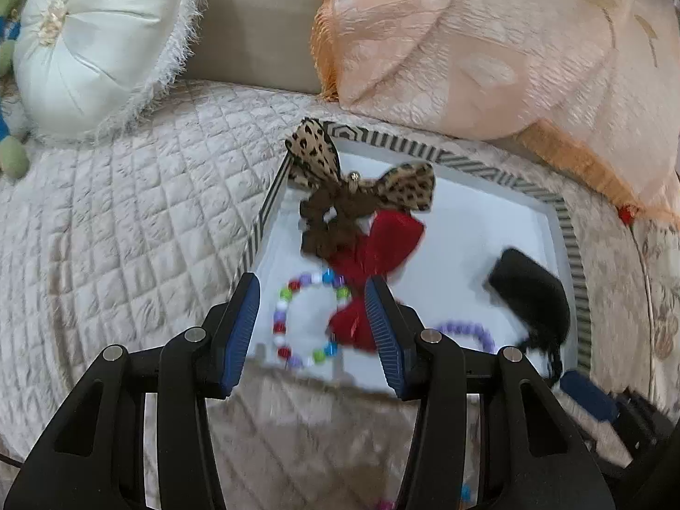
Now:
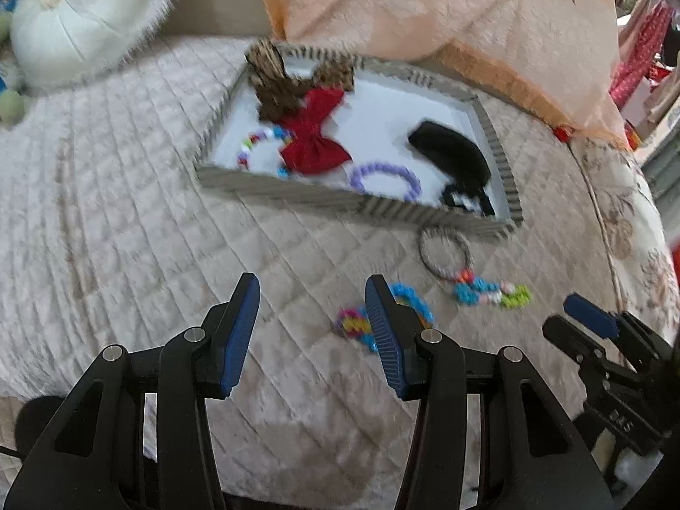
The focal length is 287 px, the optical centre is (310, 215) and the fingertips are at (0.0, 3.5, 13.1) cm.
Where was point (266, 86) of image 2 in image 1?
[313, 194]
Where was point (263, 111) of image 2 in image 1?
[308, 238]
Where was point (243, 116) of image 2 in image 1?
[281, 240]
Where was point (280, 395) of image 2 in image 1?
out of view
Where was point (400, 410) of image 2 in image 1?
out of view
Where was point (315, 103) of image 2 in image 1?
[383, 239]
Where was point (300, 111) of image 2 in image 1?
[359, 246]
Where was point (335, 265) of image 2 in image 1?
[379, 458]
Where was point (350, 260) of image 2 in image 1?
[398, 450]
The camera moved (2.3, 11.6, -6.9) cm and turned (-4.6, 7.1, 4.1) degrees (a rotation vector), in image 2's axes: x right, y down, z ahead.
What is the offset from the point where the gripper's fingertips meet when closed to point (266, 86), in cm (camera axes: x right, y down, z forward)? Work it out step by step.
Same point in image 1: (313, 194)
Lens distortion: too large to triangulate
Depth ≈ 29.9 cm
Right of the camera ≈ -5.0 cm
Down from the camera ≈ -14.6 cm
Offset = (right, down, depth) - fingertips = (-5.0, -14.6, 29.9) - (0.0, 3.5, 13.1) = (-5.0, -18.1, 16.8) cm
Would closing now pinch that exact spot? no
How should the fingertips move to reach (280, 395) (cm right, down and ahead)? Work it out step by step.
Same point in image 1: out of view, so can't triangulate
Depth ≈ 17.3 cm
Right of the camera ≈ -2.1 cm
Down from the camera ≈ 12.7 cm
Offset = (right, down, depth) - fingertips = (-2.1, 12.7, 17.3) - (0.0, 3.5, 13.1) = (-2.1, 9.2, 4.2) cm
Would closing now pinch that exact spot? no
